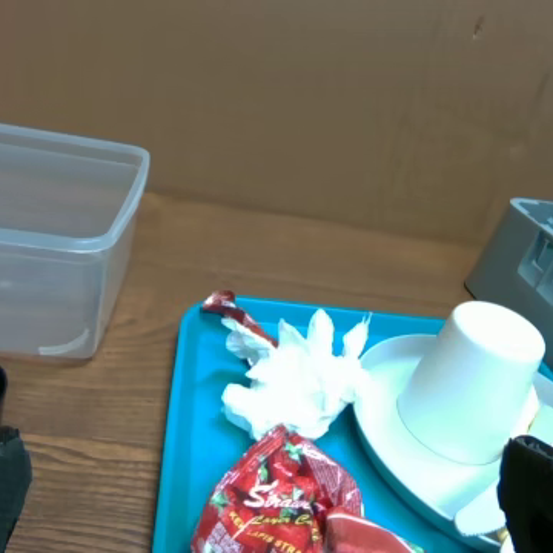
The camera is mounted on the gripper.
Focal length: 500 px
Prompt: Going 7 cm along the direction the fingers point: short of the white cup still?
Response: yep

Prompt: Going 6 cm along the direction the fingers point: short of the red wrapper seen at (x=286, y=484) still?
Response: yep

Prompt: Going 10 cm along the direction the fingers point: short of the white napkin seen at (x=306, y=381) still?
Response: yep

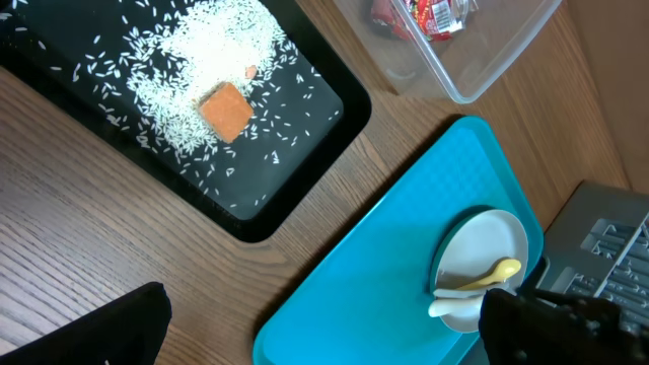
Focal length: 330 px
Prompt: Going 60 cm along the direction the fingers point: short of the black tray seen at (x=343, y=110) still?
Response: nope

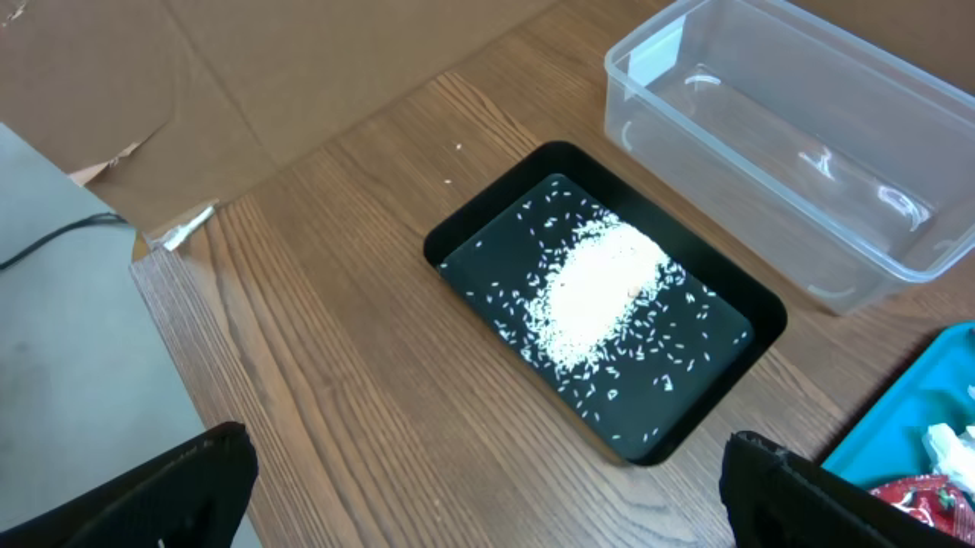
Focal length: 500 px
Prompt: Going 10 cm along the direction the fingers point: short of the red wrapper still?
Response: yep

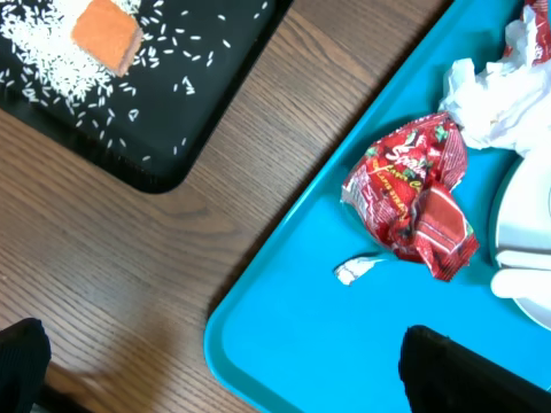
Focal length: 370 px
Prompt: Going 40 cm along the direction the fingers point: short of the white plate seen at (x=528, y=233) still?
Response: nope

